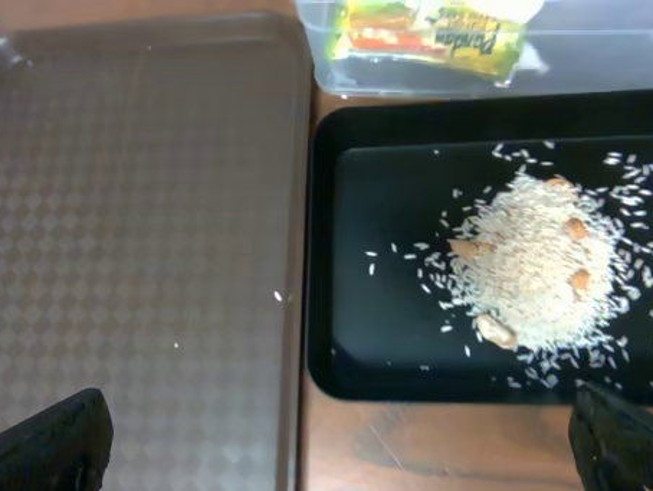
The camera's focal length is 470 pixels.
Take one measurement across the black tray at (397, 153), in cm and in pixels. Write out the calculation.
Actual size ≈ 18.9 cm
Opposite edges: (549, 97), (549, 402)
Size in pixels = 402 − 97 = 305 px
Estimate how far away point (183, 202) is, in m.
0.352
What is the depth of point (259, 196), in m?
0.345
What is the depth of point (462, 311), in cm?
30.3
